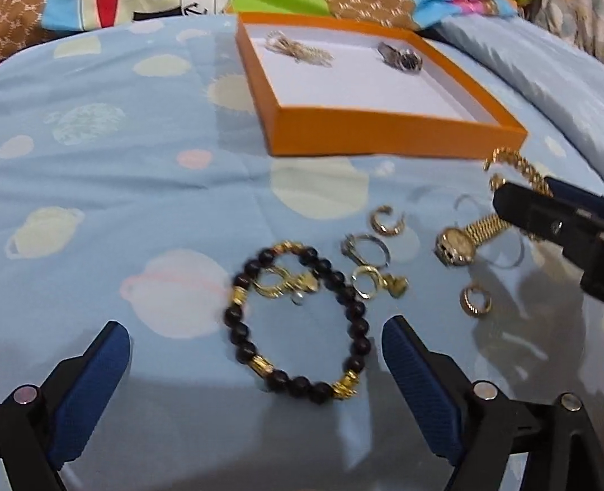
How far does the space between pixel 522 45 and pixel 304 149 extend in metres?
0.578

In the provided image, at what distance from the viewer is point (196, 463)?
0.096 meters

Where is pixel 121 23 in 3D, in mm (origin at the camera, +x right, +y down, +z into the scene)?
(-226, -290, 332)

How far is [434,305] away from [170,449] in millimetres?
125

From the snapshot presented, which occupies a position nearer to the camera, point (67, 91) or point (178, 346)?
point (178, 346)

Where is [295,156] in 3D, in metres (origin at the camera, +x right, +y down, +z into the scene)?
(-0.003, -0.051, 0.193)

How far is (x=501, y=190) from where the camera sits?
14.0 cm

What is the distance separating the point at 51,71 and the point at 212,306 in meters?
0.273

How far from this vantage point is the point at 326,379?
4.89 inches

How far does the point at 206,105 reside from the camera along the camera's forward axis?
0.700 ft

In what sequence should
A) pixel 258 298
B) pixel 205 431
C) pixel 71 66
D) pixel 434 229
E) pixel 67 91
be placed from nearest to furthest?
pixel 205 431 < pixel 258 298 < pixel 434 229 < pixel 67 91 < pixel 71 66

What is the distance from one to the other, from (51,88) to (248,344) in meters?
0.258

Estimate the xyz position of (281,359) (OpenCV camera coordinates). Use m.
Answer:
(-0.007, 0.043, 0.126)

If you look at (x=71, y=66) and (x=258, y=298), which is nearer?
(x=258, y=298)

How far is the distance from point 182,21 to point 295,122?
0.877ft

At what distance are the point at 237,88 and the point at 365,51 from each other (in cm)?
18.2

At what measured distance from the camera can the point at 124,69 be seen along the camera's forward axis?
23.3cm

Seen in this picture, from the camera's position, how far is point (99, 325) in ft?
0.383

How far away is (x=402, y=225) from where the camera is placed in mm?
177

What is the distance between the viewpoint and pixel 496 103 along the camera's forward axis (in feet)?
0.811

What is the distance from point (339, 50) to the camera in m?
0.320

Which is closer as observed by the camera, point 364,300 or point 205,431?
point 205,431

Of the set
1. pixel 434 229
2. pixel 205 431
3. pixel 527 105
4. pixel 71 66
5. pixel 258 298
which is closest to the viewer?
pixel 205 431
